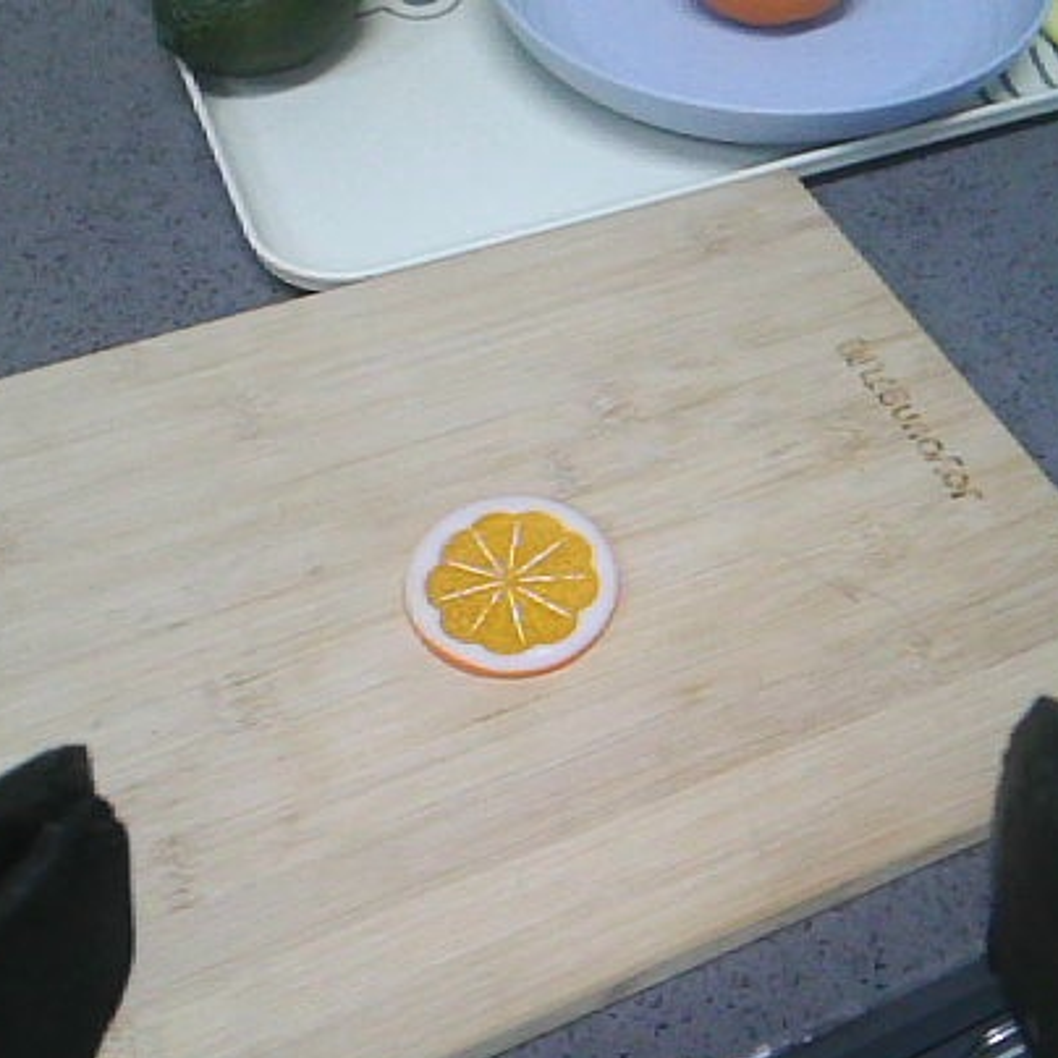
Work out whether the tray @ 430,145 or the orange @ 514,587 is the more distant one.
a) the orange
b) the tray
b)
Jaw opening for the orange @ 514,587?
a) 2.7 cm
b) 5.6 cm
b)
Quick check: how far is the tray @ 430,145 from the orange @ 514,587?
a) 118.9 cm
b) 21.6 cm
c) 38.2 cm
d) 67.4 cm
b)
